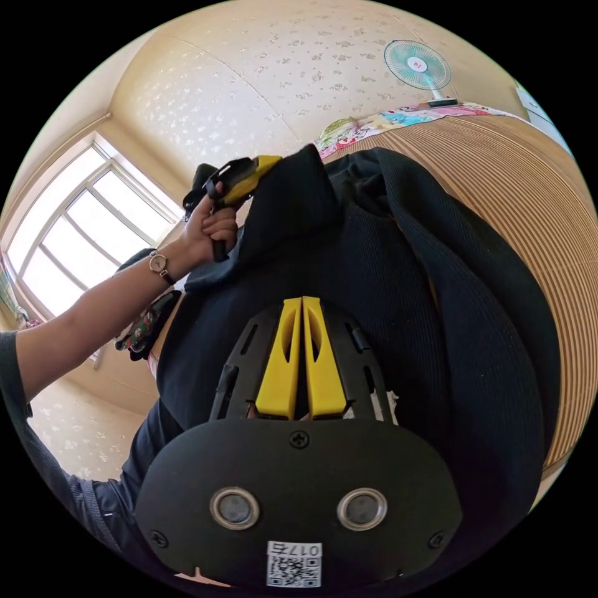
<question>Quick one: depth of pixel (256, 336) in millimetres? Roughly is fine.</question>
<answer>Maybe 88 millimetres.</answer>
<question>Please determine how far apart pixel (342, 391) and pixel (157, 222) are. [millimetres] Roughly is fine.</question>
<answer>2483 millimetres</answer>
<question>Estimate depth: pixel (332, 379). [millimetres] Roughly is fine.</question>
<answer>Looks like 69 millimetres.</answer>
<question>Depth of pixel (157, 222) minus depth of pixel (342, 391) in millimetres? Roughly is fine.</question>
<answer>by 1480 millimetres</answer>
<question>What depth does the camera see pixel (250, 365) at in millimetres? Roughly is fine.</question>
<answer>74 millimetres, roughly.</answer>
